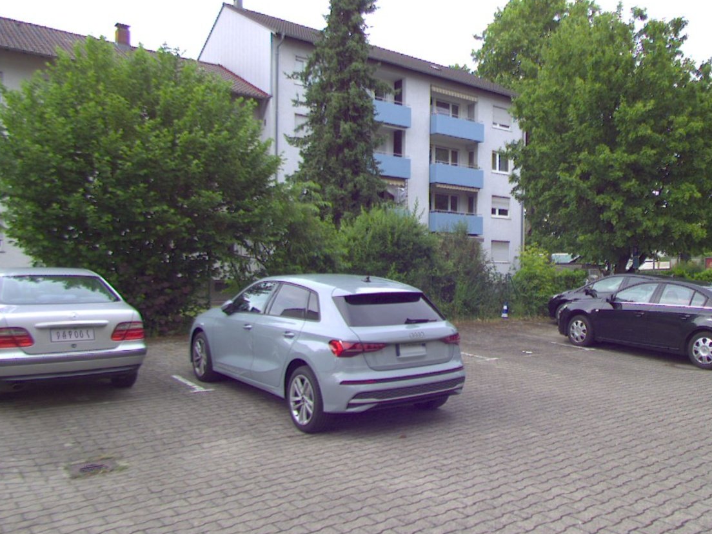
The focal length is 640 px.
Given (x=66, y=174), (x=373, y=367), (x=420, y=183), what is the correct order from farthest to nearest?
(x=420, y=183) > (x=66, y=174) > (x=373, y=367)

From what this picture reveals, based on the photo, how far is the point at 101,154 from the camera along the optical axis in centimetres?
1127

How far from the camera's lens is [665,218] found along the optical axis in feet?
62.1

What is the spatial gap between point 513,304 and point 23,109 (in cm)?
1266

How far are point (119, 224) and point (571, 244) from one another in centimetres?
1547

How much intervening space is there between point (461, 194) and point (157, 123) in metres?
29.8

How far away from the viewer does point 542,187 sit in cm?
2102

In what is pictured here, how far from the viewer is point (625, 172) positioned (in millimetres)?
21961

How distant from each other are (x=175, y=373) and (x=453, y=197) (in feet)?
111

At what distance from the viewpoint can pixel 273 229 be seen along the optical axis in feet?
42.3

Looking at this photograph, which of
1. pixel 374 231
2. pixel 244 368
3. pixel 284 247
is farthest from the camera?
pixel 374 231

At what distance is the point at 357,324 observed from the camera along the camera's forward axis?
6.06 m

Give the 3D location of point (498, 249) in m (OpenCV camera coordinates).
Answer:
(9.22, -1.10, 40.29)

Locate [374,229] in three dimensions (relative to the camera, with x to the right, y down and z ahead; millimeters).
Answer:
(497, -912, 16175)

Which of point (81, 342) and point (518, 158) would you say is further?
point (518, 158)

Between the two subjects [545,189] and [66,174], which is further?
[545,189]

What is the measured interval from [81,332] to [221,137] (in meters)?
5.36

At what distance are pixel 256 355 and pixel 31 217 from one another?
604 centimetres

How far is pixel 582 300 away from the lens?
12646 millimetres

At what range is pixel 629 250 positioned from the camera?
2064 centimetres

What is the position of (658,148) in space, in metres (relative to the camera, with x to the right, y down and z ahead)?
(9.18, -3.50, 18.61)

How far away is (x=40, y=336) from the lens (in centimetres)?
683
